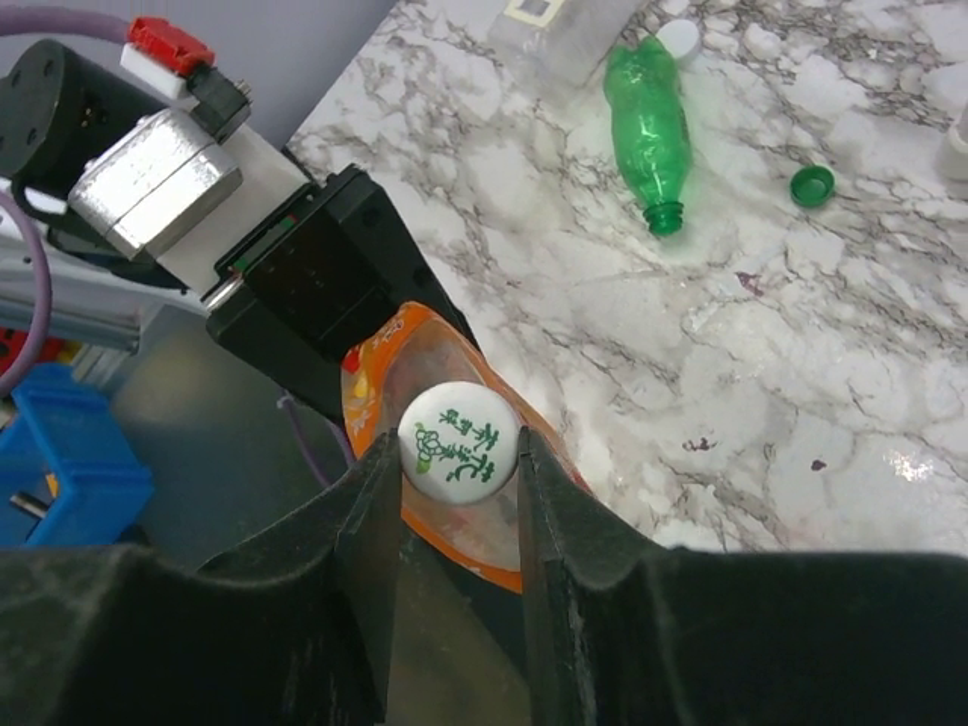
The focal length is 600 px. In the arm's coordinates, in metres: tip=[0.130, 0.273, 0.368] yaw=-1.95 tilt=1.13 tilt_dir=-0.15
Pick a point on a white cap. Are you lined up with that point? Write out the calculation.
White cap: at (457, 439)
Spot straight below the gripper: (465, 444)
Error right in the picture ≈ 0.005 m
Error up in the picture ≈ 0.000 m
Picture right, in the arm's axes = (cos(yaw), sin(yaw)) = (cos(-1.95), sin(-1.95)) = (-0.370, -0.929)
Picture up, in the arm's axes = (-sin(yaw), cos(yaw)) = (0.929, -0.370)
Move = error right × picture right + error up × picture up = 0.005 × (-0.370, -0.929) + 0.000 × (0.929, -0.370) = (-0.002, -0.005) m
New position = tip + move = (0.130, 0.273) + (-0.002, -0.005) = (0.128, 0.268) m
Distance to move = √((-0.002)² + (-0.005)²) = 0.005 m
Lined up (within 0.02 m)? 0.005 < 0.02, so yes
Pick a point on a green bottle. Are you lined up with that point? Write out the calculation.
Green bottle: at (651, 144)
Spot straight below the gripper: (465, 444)
Error right in the picture ≈ 0.004 m
Error up in the picture ≈ 0.256 m
Picture right, in the arm's axes = (cos(yaw), sin(yaw)) = (cos(-1.95), sin(-1.95)) = (-0.370, -0.929)
Picture up, in the arm's axes = (-sin(yaw), cos(yaw)) = (0.929, -0.370)
Move = error right × picture right + error up × picture up = 0.004 × (-0.370, -0.929) + 0.256 × (0.929, -0.370) = (0.236, -0.098) m
New position = tip + move = (0.130, 0.273) + (0.236, -0.098) = (0.366, 0.175) m
Distance to move = √(0.236² + (-0.098)²) = 0.256 m
Lined up (within 0.02 m)? 0.256 ≥ 0.02, so no
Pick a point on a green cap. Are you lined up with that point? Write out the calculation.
Green cap: at (812, 185)
Spot straight below the gripper: (465, 444)
Error right in the picture ≈ 0.115 m
Error up in the picture ≈ 0.216 m
Picture right, in the arm's axes = (cos(yaw), sin(yaw)) = (cos(-1.95), sin(-1.95)) = (-0.370, -0.929)
Picture up, in the arm's axes = (-sin(yaw), cos(yaw)) = (0.929, -0.370)
Move = error right × picture right + error up × picture up = 0.115 × (-0.370, -0.929) + 0.216 × (0.929, -0.370) = (0.158, -0.187) m
New position = tip + move = (0.130, 0.273) + (0.158, -0.187) = (0.288, 0.086) m
Distance to move = √(0.158² + (-0.187)²) = 0.245 m
Lined up (within 0.02 m)? 0.245 ≥ 0.02, so no
